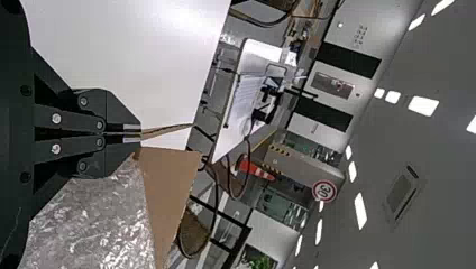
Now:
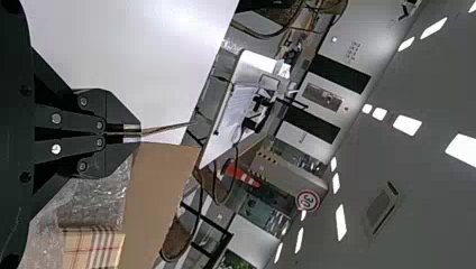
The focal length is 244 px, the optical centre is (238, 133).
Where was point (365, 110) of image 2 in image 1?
[377, 95]
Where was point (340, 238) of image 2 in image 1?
[361, 226]
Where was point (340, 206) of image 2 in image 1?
[359, 195]
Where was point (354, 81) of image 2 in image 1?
[363, 66]
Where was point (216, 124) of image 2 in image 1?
[225, 117]
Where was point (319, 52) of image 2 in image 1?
[325, 39]
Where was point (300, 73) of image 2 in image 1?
[307, 63]
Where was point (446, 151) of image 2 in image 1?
[467, 129]
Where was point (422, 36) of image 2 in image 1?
[433, 12]
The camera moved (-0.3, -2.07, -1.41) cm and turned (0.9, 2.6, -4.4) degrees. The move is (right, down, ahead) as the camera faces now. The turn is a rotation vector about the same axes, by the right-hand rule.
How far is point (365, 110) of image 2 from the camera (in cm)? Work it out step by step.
In image 1: (377, 95)
Lens distortion: small
With the camera's turn undone = (377, 95) rotated by (-0.9, -2.6, 4.4) degrees = (365, 110)
Parallax in x = 365 − 365 = 0 px, too small to triangulate
Depth by eye ≈ 849.1 cm
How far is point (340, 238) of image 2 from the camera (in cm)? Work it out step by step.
In image 1: (361, 226)
Lens distortion: small
With the camera's turn undone = (361, 226) rotated by (-0.9, -2.6, 4.4) degrees = (341, 237)
Parallax in x = 341 − 340 = 1 px, too small to triangulate
Depth by eye ≈ 474.7 cm
